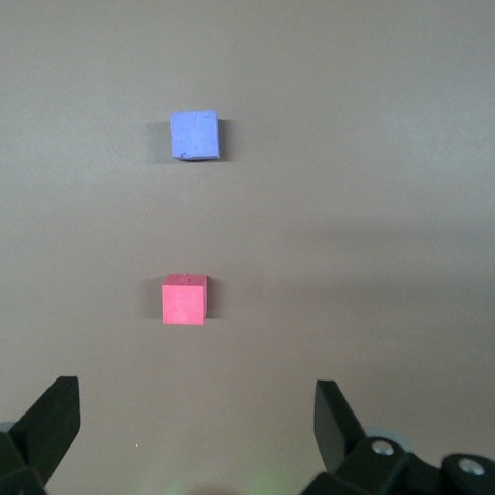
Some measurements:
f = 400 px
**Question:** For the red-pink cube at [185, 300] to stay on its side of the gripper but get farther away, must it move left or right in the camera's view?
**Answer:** Left

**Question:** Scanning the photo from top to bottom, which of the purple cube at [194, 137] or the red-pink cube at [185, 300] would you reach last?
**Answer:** The red-pink cube

